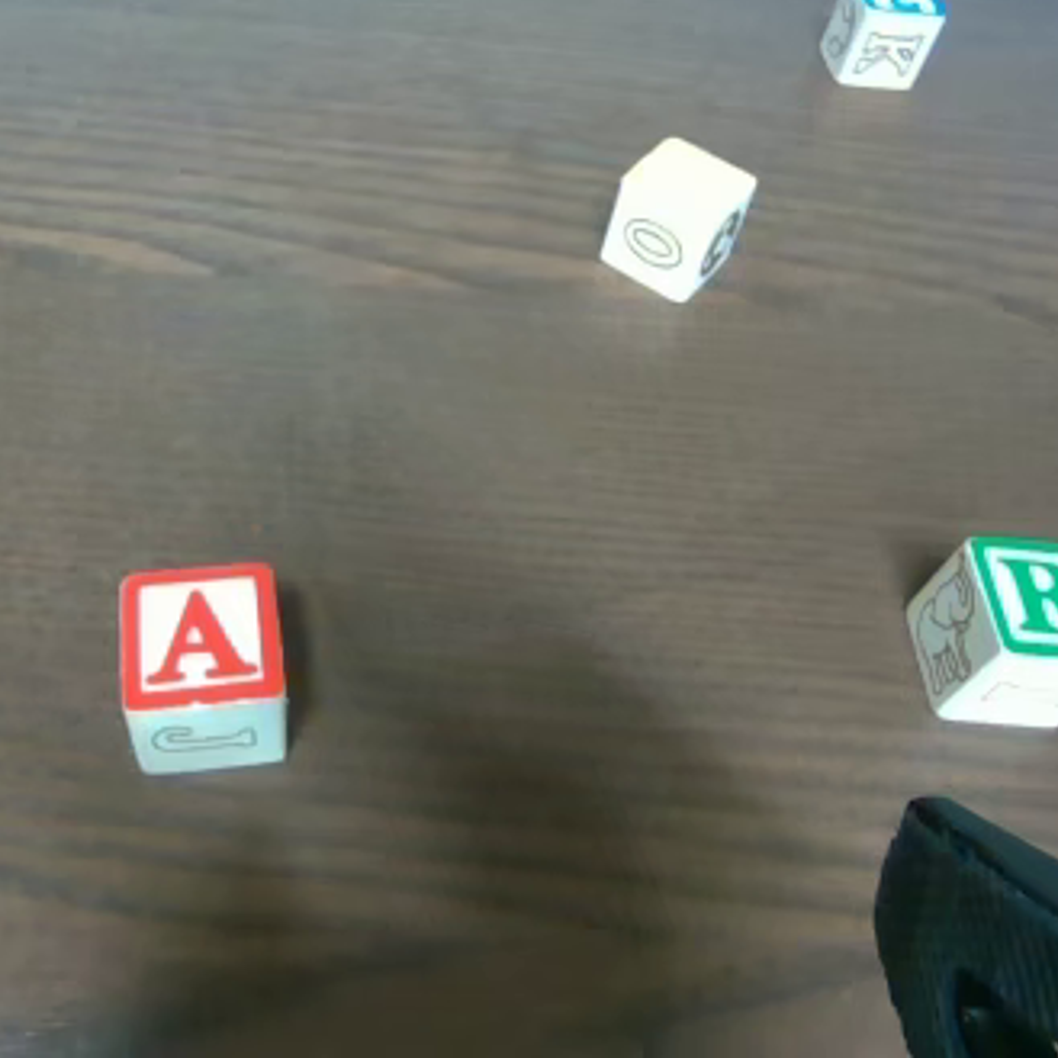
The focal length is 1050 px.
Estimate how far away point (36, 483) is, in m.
0.253
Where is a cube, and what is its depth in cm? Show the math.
Position in the image: (683, 204)
Edges: (642, 284), (706, 155)
Apparent span = √((706 − 642)² + (284 − 155)²) = 144 px
Actual span ≈ 4.0 cm
Depth = focal length × actual span / apparent span = 1050 × 4.0 / 144 = 29.2 cm
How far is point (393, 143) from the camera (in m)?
0.348
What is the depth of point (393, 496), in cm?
25.9
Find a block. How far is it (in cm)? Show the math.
Position in the image: (1017, 625)
Edges: (1024, 541), (1024, 725)
Apparent span = 725 − 541 = 184 px
Actual span ≈ 4.1 cm
Depth = focal length × actual span / apparent span = 1050 × 4.1 / 184 = 23.4 cm
